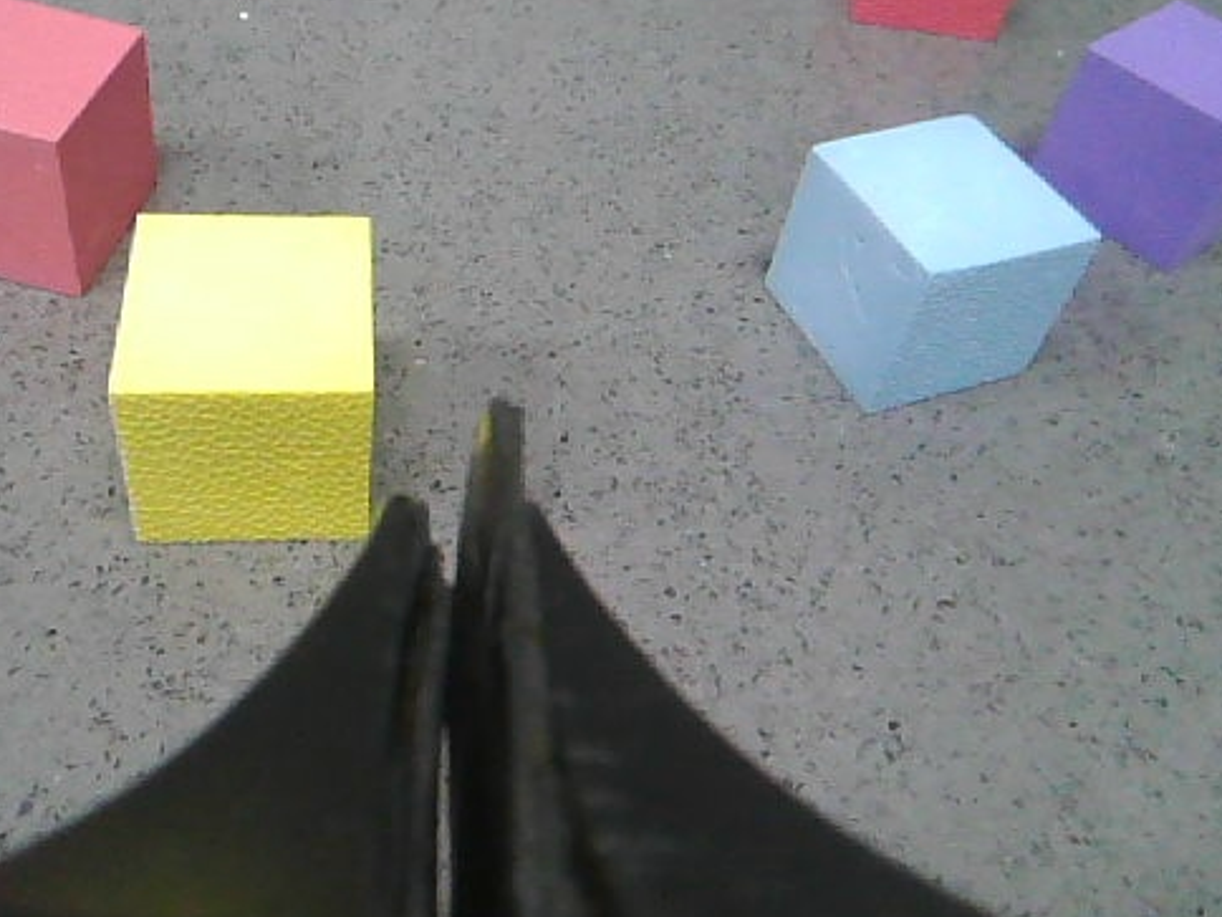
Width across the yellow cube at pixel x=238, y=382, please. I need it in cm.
5.9
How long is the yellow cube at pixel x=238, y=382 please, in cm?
8.3
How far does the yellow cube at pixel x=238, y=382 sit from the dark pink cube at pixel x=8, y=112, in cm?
12.1
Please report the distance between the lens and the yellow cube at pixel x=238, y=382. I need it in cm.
28.2
